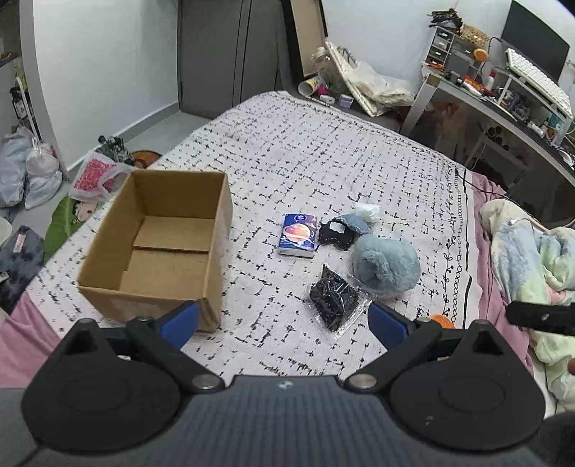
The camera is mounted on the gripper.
In camera coordinates, point [468, 175] has a depth of 25.8 in.
Of the two, point [329, 47] and point [362, 197], the one nearest the camera is point [362, 197].
From the lens, point [214, 115] is about 61.9 in away.
Between point [322, 210] and point [144, 276], the more distant from the lens is point [322, 210].
Point [231, 130] appears at a camera distance of 23.7 in.
A string stretched from point [231, 130] to point [362, 197] would measure 13.7 in.
